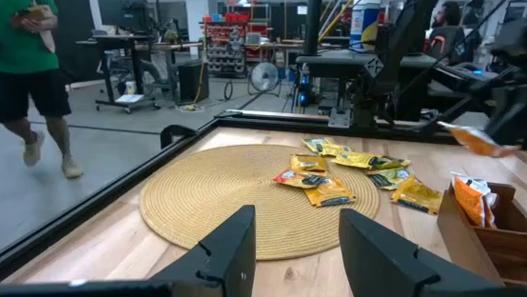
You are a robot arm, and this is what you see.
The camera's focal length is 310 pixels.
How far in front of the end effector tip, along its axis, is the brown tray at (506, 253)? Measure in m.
0.169 m along the approach axis.

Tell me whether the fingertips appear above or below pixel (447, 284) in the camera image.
In the camera image, the fingertips are above pixel (447, 284).

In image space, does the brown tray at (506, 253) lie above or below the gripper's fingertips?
In the camera image, the brown tray at (506, 253) is below the gripper's fingertips.

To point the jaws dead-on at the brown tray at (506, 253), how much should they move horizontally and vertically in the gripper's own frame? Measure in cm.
The gripper should go 22.9 cm to the right and 13.6 cm down.

